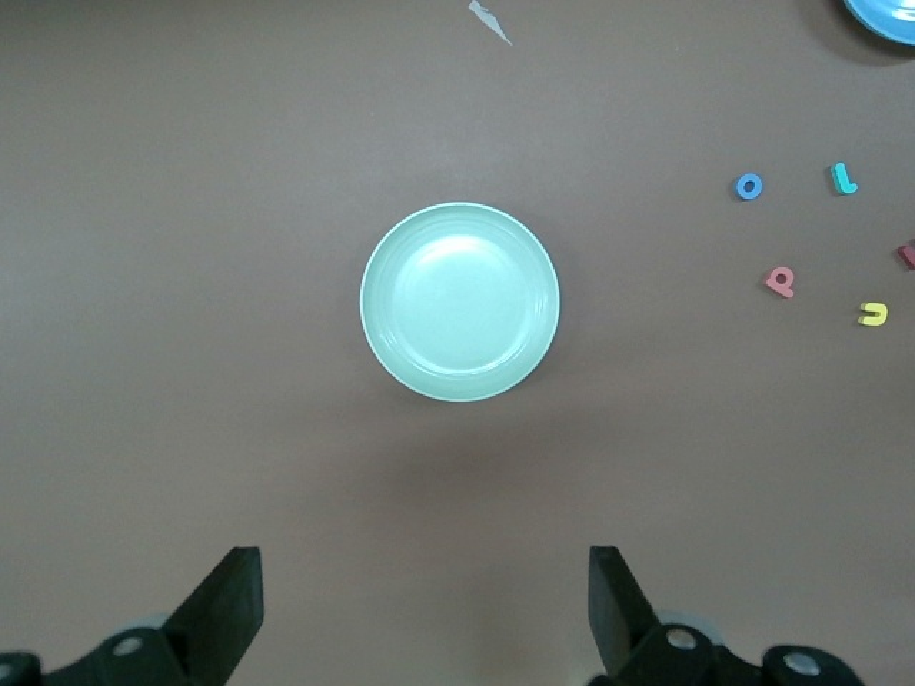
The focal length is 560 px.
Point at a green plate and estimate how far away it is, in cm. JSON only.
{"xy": [459, 302], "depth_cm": 57.0}
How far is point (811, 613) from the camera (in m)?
0.628
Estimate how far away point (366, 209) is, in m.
0.557
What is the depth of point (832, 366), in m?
0.583
